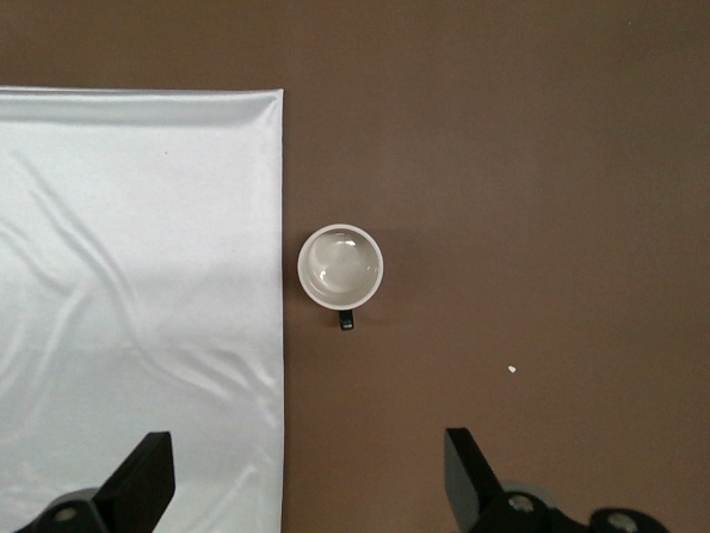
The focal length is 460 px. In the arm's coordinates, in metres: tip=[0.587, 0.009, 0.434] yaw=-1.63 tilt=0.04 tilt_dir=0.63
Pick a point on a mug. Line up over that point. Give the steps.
Mug: at (340, 268)
Spot straight below the gripper: (337, 286)
Gap right in the picture: about 0.005 m
Gap up in the picture: about 0.023 m
Picture right, in the arm's axes = (cos(yaw), sin(yaw)) = (cos(-1.63), sin(-1.63)) = (-0.059, -0.998)
Picture up, in the arm's axes = (-sin(yaw), cos(yaw)) = (0.998, -0.059)
Move = gap right * picture right + gap up * picture up = 0.005 * (-0.059, -0.998) + 0.023 * (0.998, -0.059) = (0.023, -0.006) m
Goal = tip + move = (0.587, 0.009) + (0.023, -0.006) = (0.610, 0.003) m
Length of the move = sqrt(0.023^2 + (-0.006)^2) = 0.024 m
Lined up before the move (within 0.02 m)? 0.024 >= 0.02, so no
